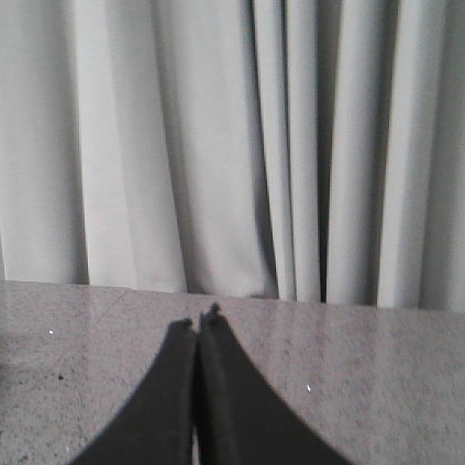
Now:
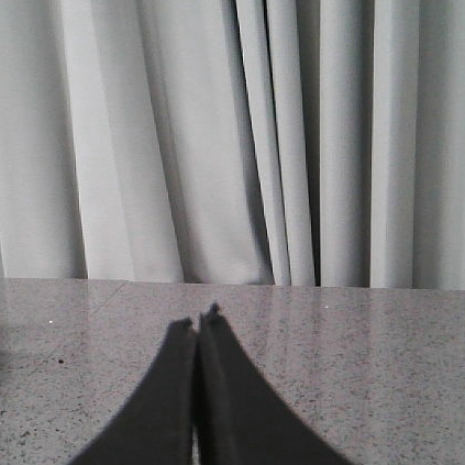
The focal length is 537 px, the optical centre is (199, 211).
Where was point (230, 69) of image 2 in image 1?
[241, 78]
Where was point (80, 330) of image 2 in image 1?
[81, 342]
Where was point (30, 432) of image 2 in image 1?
[28, 456]
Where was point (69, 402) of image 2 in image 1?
[69, 425]
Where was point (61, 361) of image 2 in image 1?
[60, 377]
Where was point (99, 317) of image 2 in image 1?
[100, 328]
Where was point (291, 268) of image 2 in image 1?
[297, 282]
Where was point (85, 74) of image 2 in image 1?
[93, 78]
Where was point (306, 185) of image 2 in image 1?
[315, 198]
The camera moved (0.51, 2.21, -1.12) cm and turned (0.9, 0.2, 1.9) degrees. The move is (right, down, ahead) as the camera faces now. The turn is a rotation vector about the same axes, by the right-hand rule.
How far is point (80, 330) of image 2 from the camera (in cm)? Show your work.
Same point in image 1: (81, 342)
Lens distortion: small
With the camera's turn undone = (81, 342) rotated by (-0.9, -0.2, -1.9) degrees = (83, 355)
Parallax in y = 355 - 330 = 25 px
Pixels from centre = 355 - 211 = 144 px
Depth = (focal length * move down - pixels from centre * move ahead) / parallax = (537 * 2.21 - 144 * (-1.12)) / 25 = (1186.77 - (-161.28)) / 25 = 1348.05 / 25 = 53.9 cm
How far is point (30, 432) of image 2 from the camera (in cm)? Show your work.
Same point in image 1: (28, 456)
Lens distortion: small
With the camera's turn undone = (28, 456) rotated by (-0.9, -0.2, -1.9) degrees = (33, 472)
Parallax in y = 472 - 432 = 40 px
Pixels from centre = 472 - 211 = 261 px
Depth = (focal length * move down - pixels from centre * move ahead) / parallax = (537 * 2.21 - 261 * (-1.12)) / 40 = (1186.77 - (-292.32)) / 40 = 1479.09 / 40 = 37.0 cm
